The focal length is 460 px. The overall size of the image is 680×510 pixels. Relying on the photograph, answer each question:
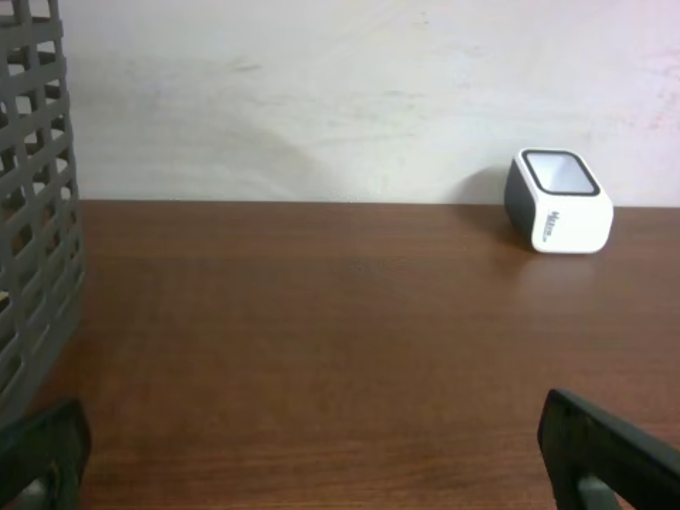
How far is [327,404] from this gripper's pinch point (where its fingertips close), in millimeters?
238

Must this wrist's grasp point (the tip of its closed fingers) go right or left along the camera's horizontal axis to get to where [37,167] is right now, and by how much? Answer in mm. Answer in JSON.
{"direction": "left", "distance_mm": 174}

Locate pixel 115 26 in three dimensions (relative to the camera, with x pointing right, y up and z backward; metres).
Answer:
(-0.255, 0.259, -0.506)

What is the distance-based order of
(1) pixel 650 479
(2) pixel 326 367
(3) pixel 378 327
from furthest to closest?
1. (3) pixel 378 327
2. (2) pixel 326 367
3. (1) pixel 650 479

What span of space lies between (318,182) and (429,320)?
0.284 m

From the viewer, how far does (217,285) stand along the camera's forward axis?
17.36 inches

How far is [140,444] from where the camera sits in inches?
11.06

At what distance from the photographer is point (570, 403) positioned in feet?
0.287

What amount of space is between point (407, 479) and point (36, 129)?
0.302 metres

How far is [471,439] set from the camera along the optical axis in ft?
1.001

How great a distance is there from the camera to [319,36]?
0.536m

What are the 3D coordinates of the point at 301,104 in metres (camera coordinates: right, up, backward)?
(-0.049, 0.188, -0.571)

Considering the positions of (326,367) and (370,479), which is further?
(326,367)

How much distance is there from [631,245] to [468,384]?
0.360 meters

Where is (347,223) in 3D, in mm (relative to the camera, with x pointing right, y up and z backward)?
(9, 40, -576)

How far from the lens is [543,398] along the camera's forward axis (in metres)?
0.342

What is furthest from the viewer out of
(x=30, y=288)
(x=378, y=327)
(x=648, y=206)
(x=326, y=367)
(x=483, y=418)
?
(x=648, y=206)

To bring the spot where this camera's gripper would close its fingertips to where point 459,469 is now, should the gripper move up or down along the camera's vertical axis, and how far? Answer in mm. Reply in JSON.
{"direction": "down", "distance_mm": 98}

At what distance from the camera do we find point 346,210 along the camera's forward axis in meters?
0.610

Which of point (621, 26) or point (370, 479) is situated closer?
point (370, 479)

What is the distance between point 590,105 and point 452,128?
0.181 meters

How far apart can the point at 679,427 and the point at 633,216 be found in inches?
16.16

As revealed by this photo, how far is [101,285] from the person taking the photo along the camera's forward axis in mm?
428

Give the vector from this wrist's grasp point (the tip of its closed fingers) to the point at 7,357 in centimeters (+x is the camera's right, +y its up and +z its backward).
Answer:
(-18.0, -2.4, -15.1)

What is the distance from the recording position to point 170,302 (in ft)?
1.348

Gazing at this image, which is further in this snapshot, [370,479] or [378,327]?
[378,327]
